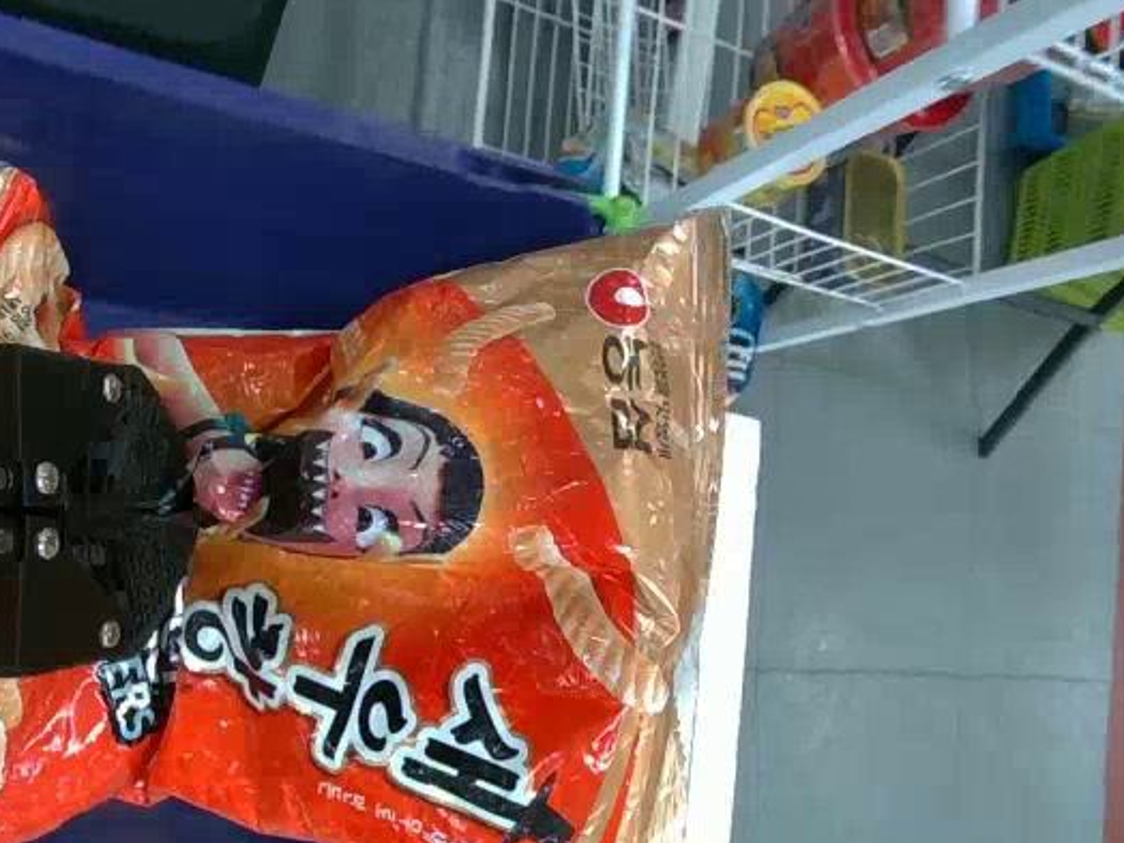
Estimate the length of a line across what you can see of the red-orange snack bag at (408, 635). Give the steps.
True span ≈ 11.2 cm
Edge pixels: (184, 656), (701, 608)
Apparent span = √((701 - 184)² + (656 - 608)²) = 519 px
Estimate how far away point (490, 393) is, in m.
0.16
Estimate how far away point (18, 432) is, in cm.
12.7
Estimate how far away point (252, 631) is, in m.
0.18
